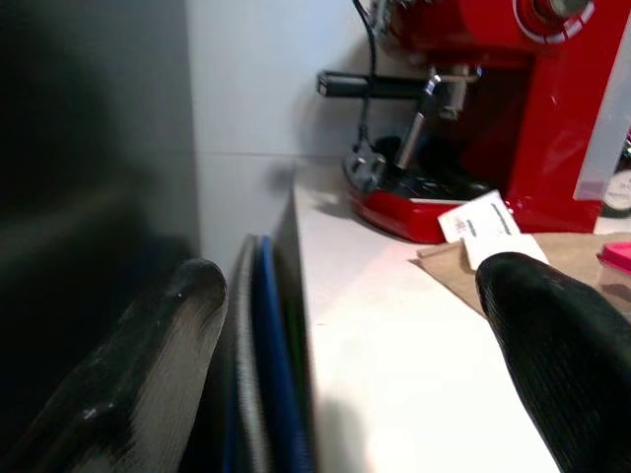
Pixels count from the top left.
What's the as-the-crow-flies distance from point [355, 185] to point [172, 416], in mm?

Estimated: 385 millimetres.

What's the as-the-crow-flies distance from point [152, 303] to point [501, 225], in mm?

Estimated: 393 millimetres.

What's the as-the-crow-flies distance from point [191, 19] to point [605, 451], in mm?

Estimated: 606 millimetres.

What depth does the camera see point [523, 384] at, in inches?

Maybe 3.2 inches.

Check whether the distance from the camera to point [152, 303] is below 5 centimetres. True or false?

False.

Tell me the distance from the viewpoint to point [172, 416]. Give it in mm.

I'd estimate 68 millimetres.

